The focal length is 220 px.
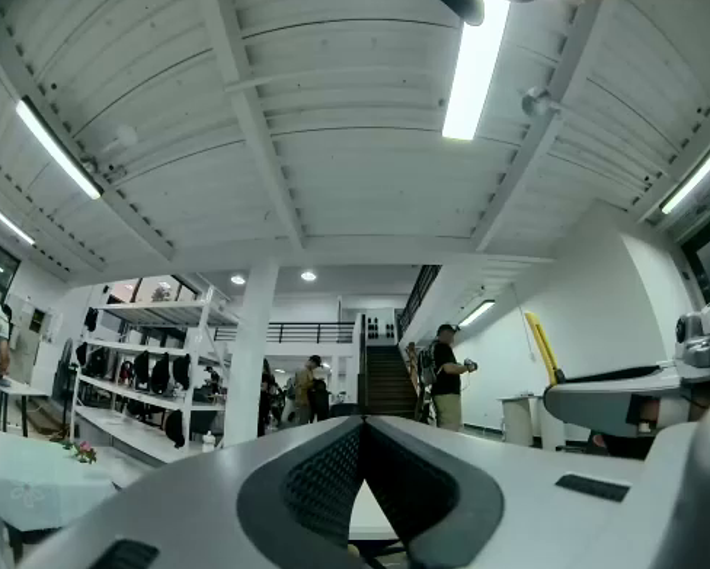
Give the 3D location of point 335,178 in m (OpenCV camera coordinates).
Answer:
(-0.175, -0.923, 1.825)

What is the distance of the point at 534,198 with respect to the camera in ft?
5.78

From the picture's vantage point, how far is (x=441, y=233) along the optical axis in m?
2.38

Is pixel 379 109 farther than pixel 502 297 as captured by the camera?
No

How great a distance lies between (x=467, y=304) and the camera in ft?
13.35

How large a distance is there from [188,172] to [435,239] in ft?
8.51

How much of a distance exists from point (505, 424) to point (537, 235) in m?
2.69

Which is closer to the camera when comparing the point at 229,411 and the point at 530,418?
the point at 229,411

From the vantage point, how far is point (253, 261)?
2.42 meters

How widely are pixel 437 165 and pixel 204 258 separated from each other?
110.34 inches

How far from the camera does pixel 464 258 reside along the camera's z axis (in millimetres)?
2385

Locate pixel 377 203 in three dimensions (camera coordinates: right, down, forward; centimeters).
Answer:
(21.1, -79.1, 206.1)

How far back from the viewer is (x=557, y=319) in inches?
87.28

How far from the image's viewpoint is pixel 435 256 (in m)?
2.38

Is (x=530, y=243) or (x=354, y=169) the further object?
(x=530, y=243)

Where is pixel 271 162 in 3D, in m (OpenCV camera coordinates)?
(-0.637, -0.936, 1.533)

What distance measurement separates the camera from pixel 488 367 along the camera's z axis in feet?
12.50

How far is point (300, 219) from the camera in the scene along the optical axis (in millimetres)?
2260

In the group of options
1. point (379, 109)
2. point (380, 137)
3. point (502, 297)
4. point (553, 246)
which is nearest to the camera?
point (379, 109)

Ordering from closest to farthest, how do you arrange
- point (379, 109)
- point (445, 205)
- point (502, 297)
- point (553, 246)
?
point (379, 109)
point (445, 205)
point (553, 246)
point (502, 297)

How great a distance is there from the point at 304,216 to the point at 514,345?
12.353 ft

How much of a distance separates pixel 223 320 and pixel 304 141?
5.867 ft

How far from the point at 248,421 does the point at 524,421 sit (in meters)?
3.44
